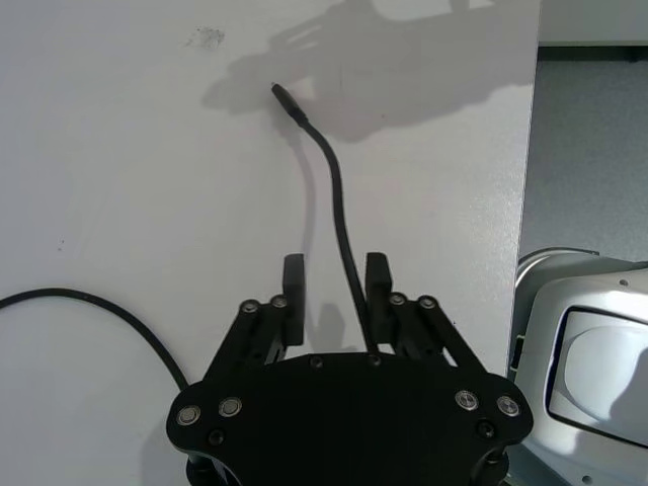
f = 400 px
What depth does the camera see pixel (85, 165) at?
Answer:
about 308 millimeters
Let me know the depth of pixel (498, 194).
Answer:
about 272 millimeters
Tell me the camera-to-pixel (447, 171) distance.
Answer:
about 284 millimeters
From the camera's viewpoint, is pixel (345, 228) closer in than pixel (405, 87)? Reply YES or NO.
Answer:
YES
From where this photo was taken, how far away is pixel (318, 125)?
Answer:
about 308 millimeters
